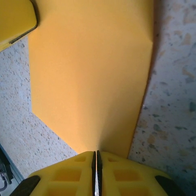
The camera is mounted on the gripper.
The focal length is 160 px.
Q: Checking: how far is the sheet at (90, 74) from my camera right now?
A) 24.2cm
B) 8.0cm
C) 13.9cm
D) 4.6cm
A: B
Q: Not the pixel distance, the real one: how far is the sheet at (90, 74) from the surface at (80, 165)?
A) 1.0cm
B) 4.3cm
C) 9.1cm
D) 2.1cm
A: B
Q: What depth would a depth sensor at the camera report for the surface at (57, 14)?
A) 8.5cm
B) 2.0cm
C) 4.1cm
D) 17.5cm
A: A
Q: What's the depth to the surface at (80, 165)?
A) 10.7cm
B) 7.1cm
A: B
